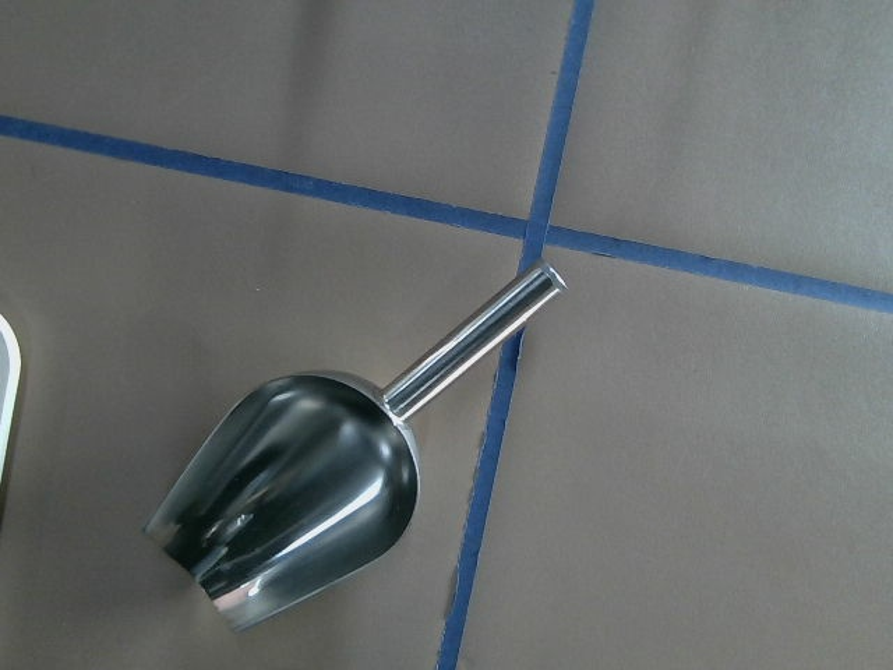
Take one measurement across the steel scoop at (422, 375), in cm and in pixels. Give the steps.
True size ≈ 23.0 cm
Edges: (199, 582), (544, 262)
Size in pixels = √((544 − 199)² + (582 − 262)²) = 471 px
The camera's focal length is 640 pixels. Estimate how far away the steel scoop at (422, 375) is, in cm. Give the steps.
Depth = focal length × true size / size in pixels = 640 × 23.0 / 471 = 31.3 cm
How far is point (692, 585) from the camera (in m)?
0.340
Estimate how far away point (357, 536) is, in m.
0.303
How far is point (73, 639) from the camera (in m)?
0.337
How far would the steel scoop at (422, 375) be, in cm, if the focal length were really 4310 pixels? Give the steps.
Depth = focal length × true size / size in pixels = 4310 × 23.0 / 471 = 210.5 cm
